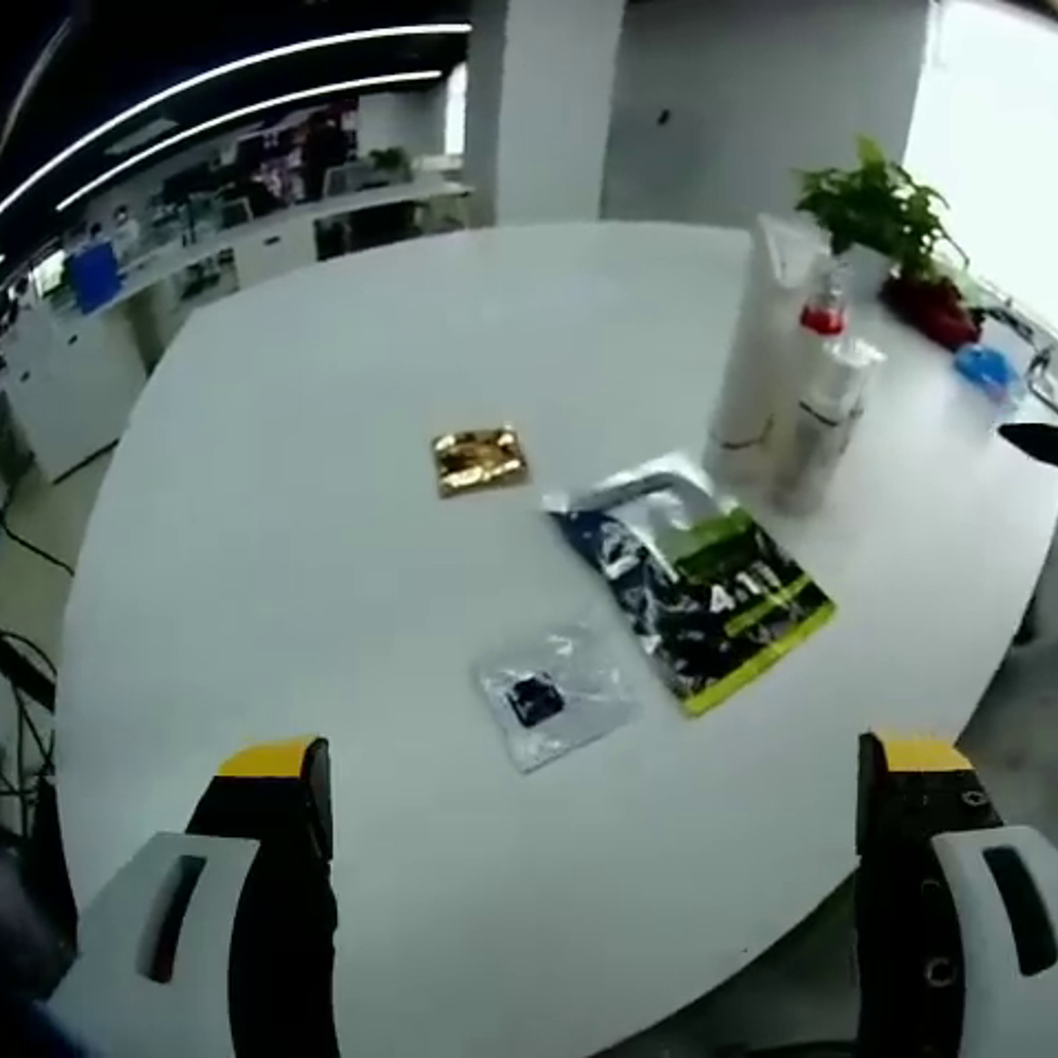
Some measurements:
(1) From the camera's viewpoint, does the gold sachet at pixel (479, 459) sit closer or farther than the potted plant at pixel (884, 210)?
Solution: closer
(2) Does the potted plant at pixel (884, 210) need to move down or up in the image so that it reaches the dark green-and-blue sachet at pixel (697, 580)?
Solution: down
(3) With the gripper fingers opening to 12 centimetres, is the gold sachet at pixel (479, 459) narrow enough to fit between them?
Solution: yes
